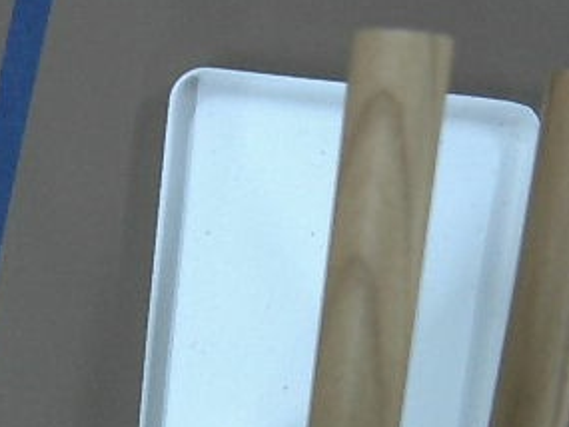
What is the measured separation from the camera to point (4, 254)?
264 millimetres

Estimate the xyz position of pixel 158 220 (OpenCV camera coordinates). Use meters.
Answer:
(-0.036, 0.002, 0.268)

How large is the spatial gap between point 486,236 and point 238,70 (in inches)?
3.45

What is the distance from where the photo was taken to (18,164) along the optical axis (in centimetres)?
26.2

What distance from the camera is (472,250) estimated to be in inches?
11.01

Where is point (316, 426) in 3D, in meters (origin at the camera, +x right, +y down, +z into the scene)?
(0.005, 0.036, 0.156)

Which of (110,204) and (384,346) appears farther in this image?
(110,204)

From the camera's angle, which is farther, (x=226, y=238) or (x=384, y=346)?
(x=226, y=238)

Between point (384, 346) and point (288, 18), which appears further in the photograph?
point (288, 18)

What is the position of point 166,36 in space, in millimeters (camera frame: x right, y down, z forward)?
(-33, -49, 264)

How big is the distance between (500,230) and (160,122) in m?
0.105

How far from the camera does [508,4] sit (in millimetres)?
274

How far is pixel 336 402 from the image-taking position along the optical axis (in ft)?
0.502

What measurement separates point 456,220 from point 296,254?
0.158ft

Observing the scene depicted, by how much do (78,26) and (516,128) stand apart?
0.128m

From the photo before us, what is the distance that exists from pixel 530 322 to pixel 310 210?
3.98 inches

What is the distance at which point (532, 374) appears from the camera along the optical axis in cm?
18.2

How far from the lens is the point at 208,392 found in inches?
10.77

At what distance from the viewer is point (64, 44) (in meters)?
0.261

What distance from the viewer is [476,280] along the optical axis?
0.921 ft
